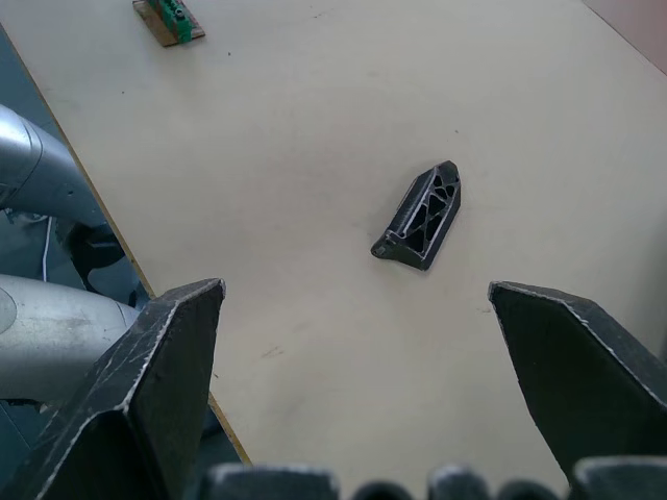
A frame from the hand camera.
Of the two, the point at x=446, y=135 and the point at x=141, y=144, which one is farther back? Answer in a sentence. The point at x=446, y=135 is more distant.
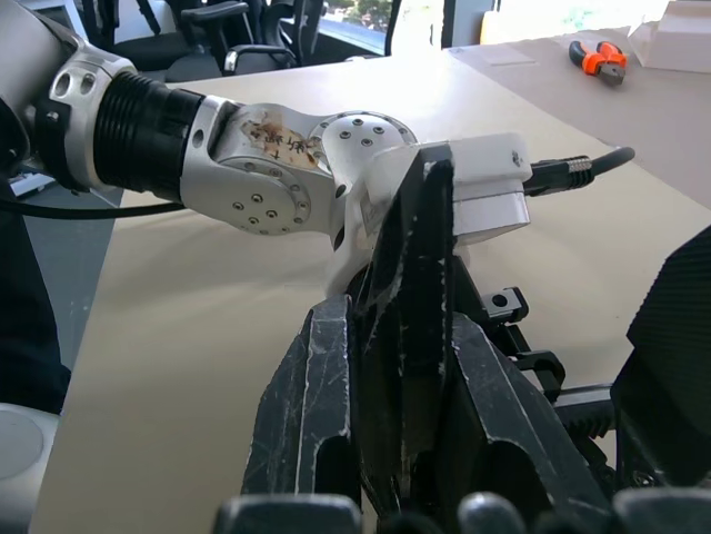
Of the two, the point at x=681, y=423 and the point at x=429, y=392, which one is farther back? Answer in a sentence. The point at x=681, y=423 is more distant.
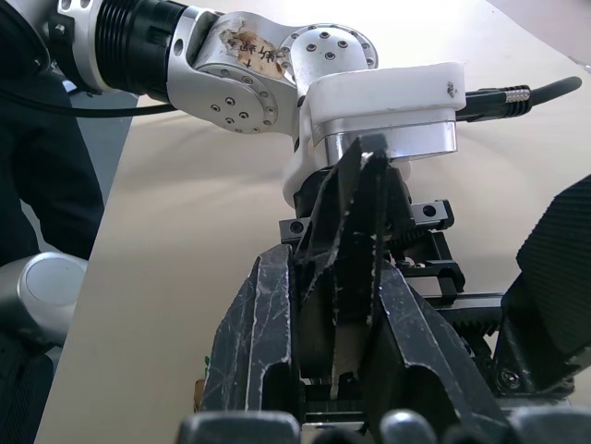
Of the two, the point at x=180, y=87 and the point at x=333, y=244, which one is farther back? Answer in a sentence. The point at x=180, y=87 is more distant.
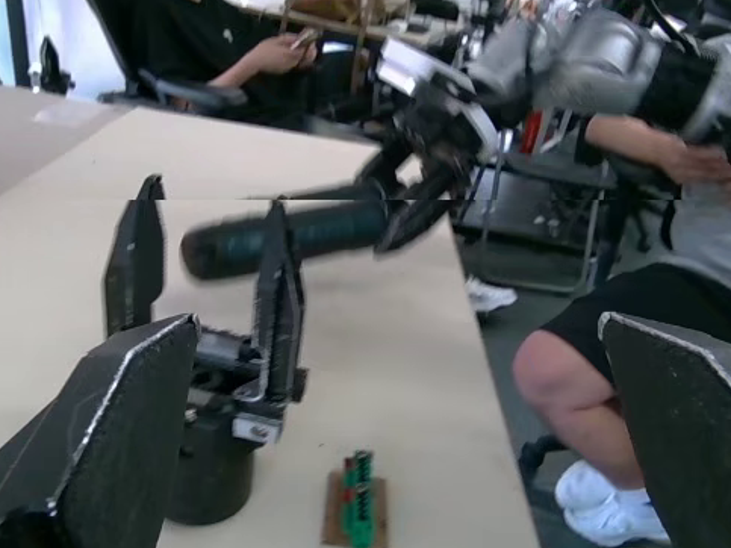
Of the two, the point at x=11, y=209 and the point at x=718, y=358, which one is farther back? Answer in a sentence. The point at x=11, y=209 is more distant.
